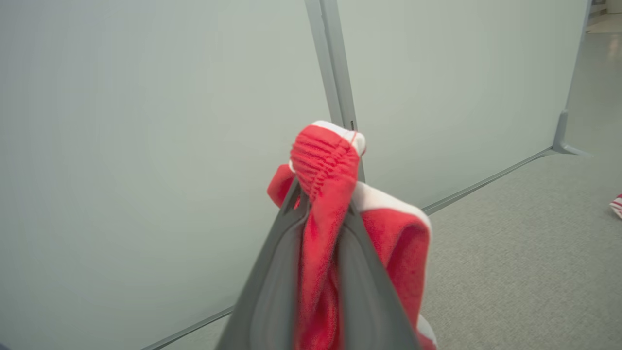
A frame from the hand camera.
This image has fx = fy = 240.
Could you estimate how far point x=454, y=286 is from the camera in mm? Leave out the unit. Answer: 331
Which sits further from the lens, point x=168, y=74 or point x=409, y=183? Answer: point x=409, y=183
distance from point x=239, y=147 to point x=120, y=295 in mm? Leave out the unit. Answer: 360
